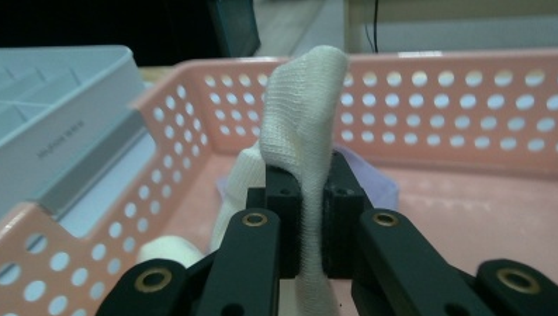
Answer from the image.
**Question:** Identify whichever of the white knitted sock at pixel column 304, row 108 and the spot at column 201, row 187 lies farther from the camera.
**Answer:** The spot at column 201, row 187

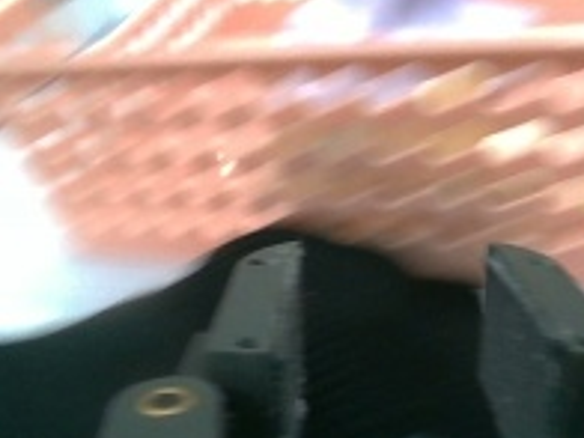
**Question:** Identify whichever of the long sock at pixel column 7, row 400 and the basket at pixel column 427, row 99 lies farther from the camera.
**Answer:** The long sock

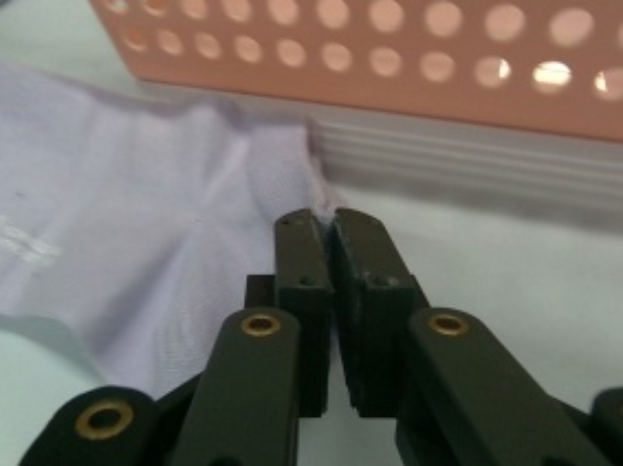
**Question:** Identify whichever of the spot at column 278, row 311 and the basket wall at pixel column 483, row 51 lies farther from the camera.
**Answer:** The basket wall at pixel column 483, row 51

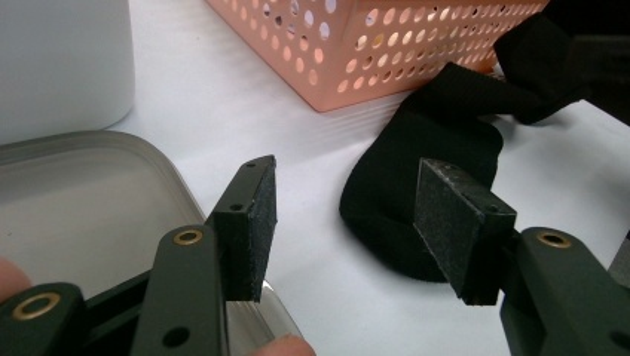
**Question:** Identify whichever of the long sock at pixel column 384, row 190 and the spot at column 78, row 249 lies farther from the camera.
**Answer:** The long sock at pixel column 384, row 190

